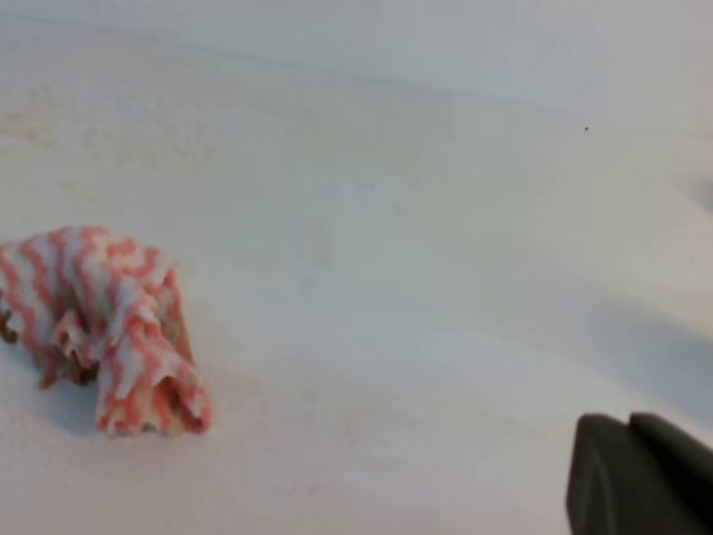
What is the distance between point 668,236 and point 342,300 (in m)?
0.261

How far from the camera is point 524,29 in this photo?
555mm

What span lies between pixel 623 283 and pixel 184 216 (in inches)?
10.57

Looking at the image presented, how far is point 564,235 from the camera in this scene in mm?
450

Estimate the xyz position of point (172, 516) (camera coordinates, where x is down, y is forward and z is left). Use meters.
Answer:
(0.084, 0.249, 0.063)

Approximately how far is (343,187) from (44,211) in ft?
0.582

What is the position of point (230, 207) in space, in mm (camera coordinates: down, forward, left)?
(-46, 395, 67)

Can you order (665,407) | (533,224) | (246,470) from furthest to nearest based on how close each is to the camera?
(533,224) > (665,407) > (246,470)

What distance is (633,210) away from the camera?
0.494 metres

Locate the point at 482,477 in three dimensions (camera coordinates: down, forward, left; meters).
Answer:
(0.082, 0.292, -0.059)

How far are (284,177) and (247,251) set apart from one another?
0.269ft

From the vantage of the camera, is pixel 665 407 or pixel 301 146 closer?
pixel 665 407

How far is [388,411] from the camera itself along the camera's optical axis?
307mm

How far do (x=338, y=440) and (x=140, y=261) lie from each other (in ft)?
0.419

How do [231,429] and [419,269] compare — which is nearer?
[231,429]

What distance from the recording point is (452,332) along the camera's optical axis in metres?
0.356

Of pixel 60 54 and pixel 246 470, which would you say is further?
pixel 60 54

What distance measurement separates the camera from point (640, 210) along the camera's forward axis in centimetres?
49.6

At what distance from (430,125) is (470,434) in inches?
11.56

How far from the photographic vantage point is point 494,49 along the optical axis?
0.564m

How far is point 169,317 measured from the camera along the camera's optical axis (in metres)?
0.312

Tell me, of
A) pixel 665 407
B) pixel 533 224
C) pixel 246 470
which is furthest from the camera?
pixel 533 224

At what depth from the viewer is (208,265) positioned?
35.4 centimetres
